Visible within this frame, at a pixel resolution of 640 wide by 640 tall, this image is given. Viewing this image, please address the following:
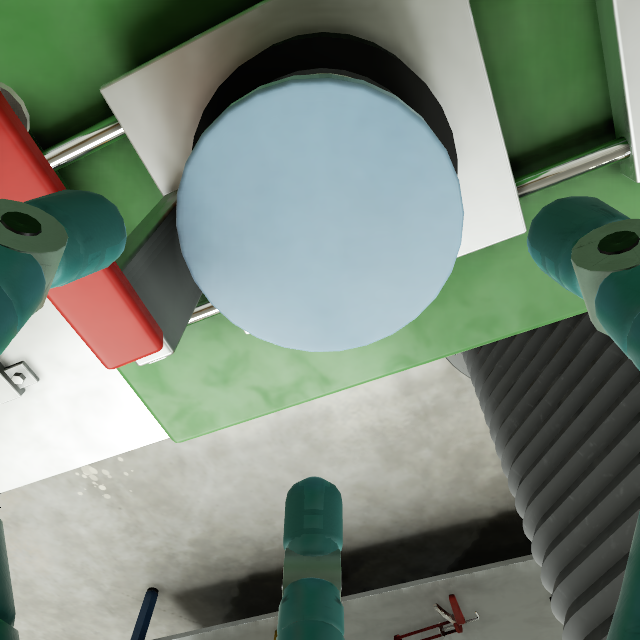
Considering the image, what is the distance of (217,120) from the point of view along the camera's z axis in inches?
6.86

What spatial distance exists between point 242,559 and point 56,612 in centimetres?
98.9

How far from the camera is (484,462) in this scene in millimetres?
1841

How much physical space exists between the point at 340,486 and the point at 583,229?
192.9cm

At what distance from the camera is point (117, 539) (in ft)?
6.972

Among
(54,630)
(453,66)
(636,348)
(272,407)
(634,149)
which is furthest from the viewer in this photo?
(54,630)

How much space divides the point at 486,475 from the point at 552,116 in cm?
177.9

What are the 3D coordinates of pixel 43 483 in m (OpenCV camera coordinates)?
(-1.034, 0.611, 1.967)

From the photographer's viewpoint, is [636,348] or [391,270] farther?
[391,270]

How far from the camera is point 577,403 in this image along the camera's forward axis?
0.786 meters

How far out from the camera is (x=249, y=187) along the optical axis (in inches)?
7.28

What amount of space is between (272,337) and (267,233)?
0.046 meters

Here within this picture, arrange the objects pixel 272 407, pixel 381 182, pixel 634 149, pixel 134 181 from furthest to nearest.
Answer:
pixel 272 407 → pixel 134 181 → pixel 634 149 → pixel 381 182

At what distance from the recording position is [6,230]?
92 millimetres

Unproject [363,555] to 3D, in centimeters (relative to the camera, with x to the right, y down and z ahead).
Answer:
(17.6, 95.3, 212.9)

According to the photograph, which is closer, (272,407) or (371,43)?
(371,43)

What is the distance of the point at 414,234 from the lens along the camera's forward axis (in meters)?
0.192

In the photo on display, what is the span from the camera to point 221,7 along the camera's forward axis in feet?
0.884

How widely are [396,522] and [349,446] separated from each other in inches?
17.20

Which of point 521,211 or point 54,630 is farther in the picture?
point 54,630

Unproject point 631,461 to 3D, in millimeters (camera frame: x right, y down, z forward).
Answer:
(390, 177, 659)

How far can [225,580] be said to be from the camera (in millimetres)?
2246

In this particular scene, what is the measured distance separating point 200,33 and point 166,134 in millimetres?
56
